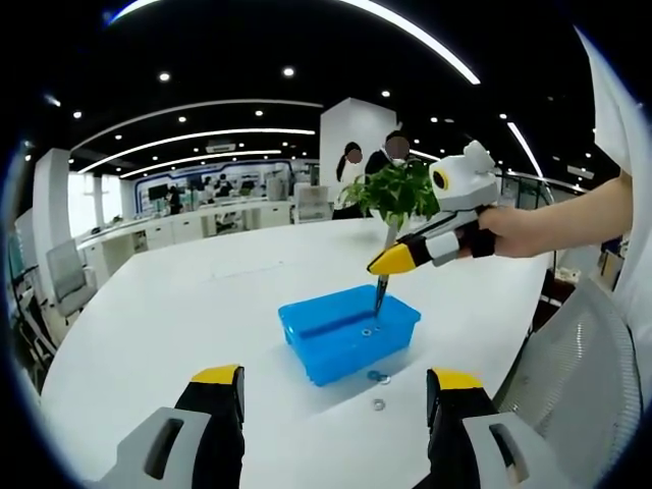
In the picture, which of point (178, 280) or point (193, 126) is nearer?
point (178, 280)

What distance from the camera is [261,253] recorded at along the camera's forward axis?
0.71 m

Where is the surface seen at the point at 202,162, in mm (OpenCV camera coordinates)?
(-3337, -2541, 4077)

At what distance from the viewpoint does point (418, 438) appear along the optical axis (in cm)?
15.1

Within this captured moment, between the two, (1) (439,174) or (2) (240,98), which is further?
(2) (240,98)

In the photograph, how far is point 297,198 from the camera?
2865 millimetres

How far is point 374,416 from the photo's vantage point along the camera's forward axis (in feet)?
0.60

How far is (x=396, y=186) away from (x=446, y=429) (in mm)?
725

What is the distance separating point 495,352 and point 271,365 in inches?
13.11

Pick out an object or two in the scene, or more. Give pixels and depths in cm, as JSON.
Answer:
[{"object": "potted plant", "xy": [392, 195], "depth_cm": 68.2}, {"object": "container", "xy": [342, 336], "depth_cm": 31.1}]

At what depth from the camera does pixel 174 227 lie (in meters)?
2.00

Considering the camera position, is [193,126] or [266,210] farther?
[193,126]

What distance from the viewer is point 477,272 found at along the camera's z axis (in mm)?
553

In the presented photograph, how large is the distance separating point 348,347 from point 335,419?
0.08 metres

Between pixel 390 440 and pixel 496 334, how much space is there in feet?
0.88

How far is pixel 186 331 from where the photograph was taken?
0.29 metres

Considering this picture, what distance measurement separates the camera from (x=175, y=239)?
2040 mm

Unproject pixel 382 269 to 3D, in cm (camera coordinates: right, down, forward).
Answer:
(4.7, 0.4, 22.0)
